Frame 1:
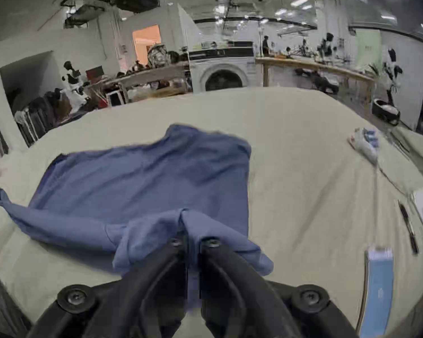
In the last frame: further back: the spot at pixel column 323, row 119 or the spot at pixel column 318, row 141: the spot at pixel column 323, row 119
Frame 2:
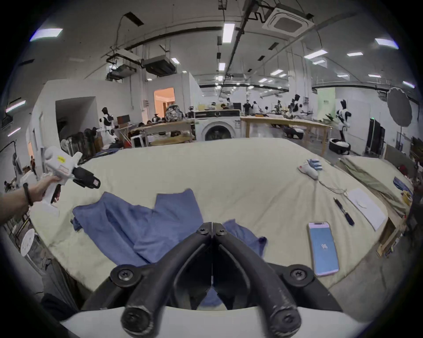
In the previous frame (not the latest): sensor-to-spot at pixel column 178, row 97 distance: 35.2 in
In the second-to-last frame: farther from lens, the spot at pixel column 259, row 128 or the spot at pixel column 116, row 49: the spot at pixel column 116, row 49
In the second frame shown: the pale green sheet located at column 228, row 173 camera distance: 21.4 in
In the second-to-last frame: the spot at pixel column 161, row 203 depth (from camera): 11.3 in
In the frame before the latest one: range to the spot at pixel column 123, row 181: 13.2 in
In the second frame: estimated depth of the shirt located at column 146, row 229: 11.2 in
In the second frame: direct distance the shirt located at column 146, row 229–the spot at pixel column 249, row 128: 66.1 in
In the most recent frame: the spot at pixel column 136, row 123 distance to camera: 200.9 in
